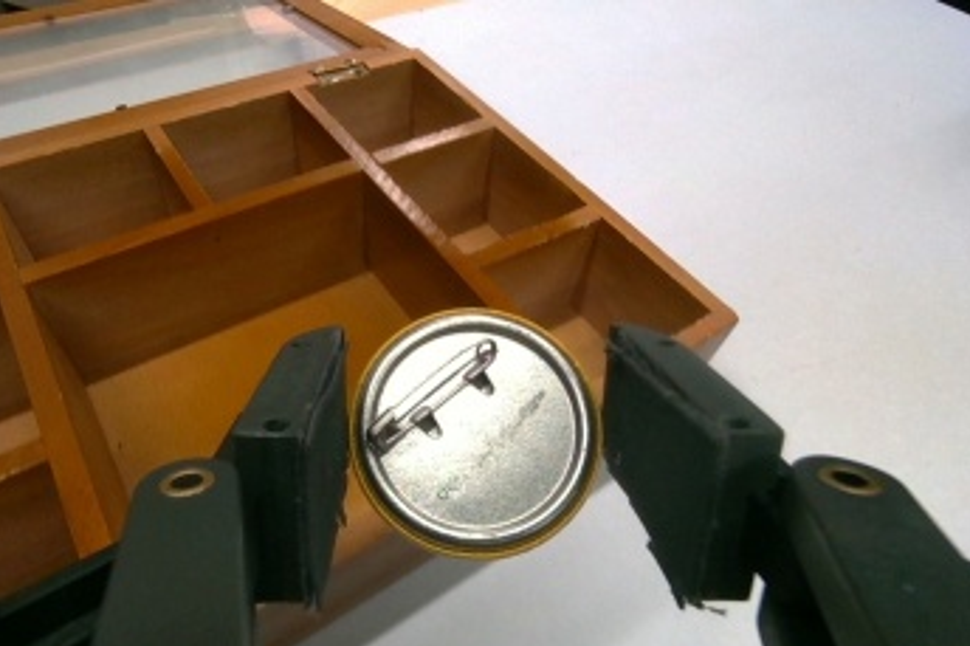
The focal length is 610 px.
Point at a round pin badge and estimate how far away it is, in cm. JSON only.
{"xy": [475, 416], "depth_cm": 9.4}
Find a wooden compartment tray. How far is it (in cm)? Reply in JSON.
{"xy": [66, 303], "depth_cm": 19.8}
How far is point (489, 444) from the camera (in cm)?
9.3
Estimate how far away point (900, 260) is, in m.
0.297
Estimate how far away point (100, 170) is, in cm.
24.0
